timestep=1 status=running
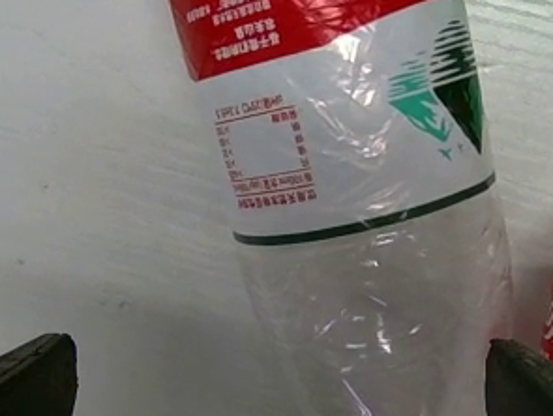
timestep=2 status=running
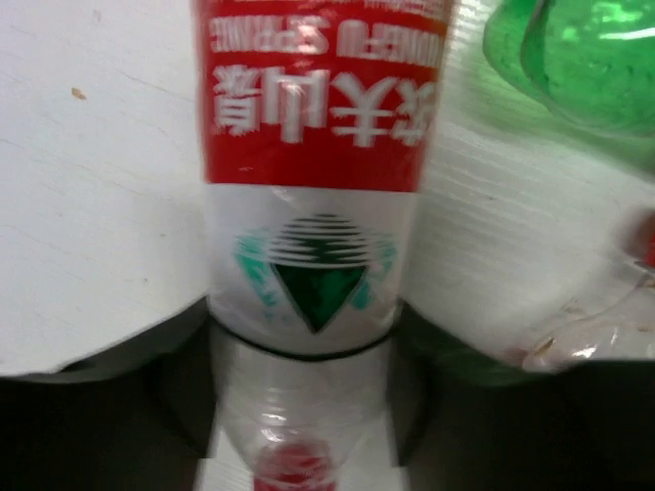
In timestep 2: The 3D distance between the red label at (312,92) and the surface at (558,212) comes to 99 millimeters.
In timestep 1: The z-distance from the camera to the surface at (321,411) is 177 millimeters.
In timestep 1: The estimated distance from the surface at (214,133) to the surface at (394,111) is 39 millimeters.
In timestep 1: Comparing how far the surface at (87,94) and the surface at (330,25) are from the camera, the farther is the surface at (87,94).
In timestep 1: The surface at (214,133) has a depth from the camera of 160 millimeters.
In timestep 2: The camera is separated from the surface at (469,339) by 154 millimeters.
